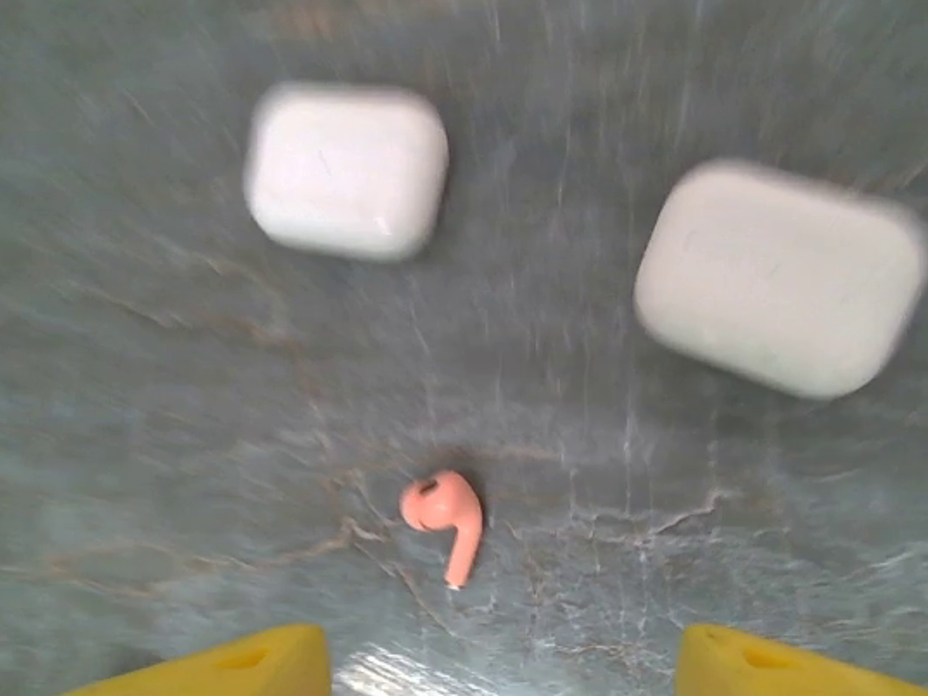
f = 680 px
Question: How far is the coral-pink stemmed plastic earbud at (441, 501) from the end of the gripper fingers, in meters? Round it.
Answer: About 0.09 meters from the coral-pink stemmed plastic earbud at (441, 501).

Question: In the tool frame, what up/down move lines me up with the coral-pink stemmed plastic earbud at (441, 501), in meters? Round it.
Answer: The up/down offset of the coral-pink stemmed plastic earbud at (441, 501) from the tool axis, in gripper coordinates, is 0.03 meters down.

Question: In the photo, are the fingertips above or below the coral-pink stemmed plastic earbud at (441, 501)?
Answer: In the photo, the fingertips are below the coral-pink stemmed plastic earbud at (441, 501).

